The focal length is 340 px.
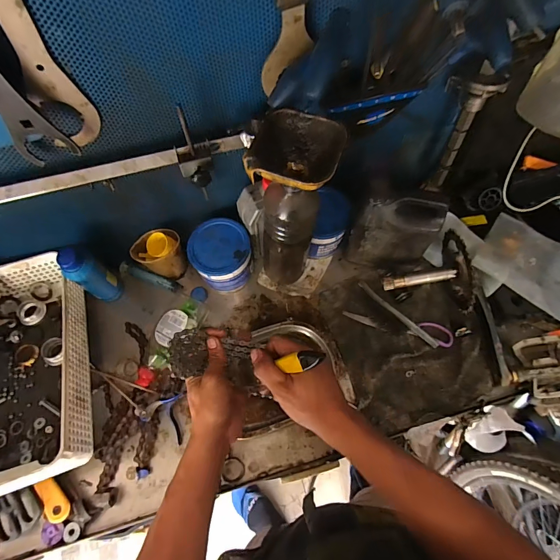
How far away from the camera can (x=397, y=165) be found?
25.39 inches

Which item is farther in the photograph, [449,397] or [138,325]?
[138,325]

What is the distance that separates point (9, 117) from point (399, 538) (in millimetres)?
590

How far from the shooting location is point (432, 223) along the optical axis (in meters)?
0.517

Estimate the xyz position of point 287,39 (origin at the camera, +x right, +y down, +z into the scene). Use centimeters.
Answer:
(0.8, -25.8, 37.0)

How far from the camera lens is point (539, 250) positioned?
0.582 m

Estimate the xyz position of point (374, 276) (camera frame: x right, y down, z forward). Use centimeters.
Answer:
(17.7, -0.7, 64.8)

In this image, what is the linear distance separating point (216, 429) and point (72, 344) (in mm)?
267

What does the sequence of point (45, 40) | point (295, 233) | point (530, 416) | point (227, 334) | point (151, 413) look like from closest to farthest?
point (45, 40) → point (295, 233) → point (151, 413) → point (227, 334) → point (530, 416)

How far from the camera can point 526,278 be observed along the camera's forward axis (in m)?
0.525

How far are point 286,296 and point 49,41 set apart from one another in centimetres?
46.9

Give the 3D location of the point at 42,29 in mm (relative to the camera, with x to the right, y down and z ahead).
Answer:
(-216, -228, 314)

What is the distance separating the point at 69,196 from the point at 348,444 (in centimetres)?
50.9

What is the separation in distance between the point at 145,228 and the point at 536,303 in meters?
0.629

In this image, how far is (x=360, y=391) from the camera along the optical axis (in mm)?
554

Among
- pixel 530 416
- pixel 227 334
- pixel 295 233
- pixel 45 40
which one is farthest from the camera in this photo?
pixel 530 416

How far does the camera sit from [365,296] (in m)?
0.628

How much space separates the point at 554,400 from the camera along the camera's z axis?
1.716 ft

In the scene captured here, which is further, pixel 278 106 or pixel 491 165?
pixel 491 165

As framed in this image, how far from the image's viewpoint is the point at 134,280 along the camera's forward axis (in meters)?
0.649

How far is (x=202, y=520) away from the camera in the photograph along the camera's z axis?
36.9 centimetres

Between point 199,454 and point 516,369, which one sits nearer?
point 199,454

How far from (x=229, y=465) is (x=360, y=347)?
0.278 metres
